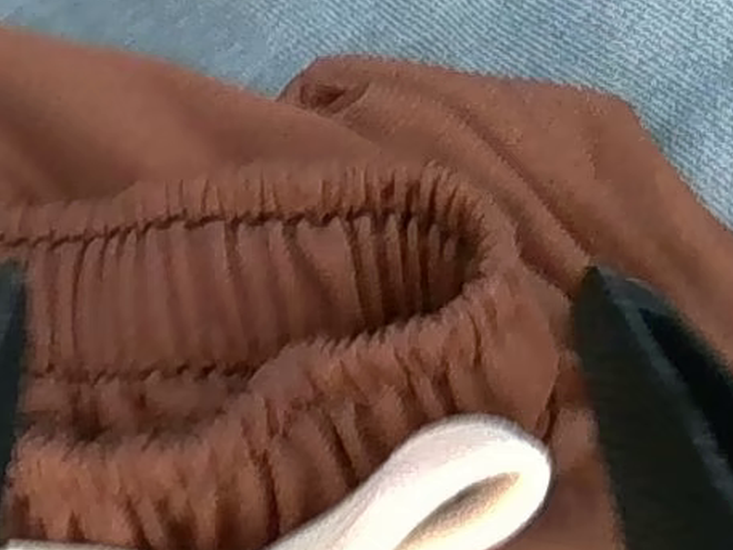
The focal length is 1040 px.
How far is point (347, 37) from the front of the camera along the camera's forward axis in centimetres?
20.6

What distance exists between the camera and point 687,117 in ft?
0.676

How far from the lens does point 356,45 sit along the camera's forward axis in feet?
0.676

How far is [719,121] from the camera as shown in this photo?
0.675ft

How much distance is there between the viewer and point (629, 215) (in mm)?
194

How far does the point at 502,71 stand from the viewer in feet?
0.678
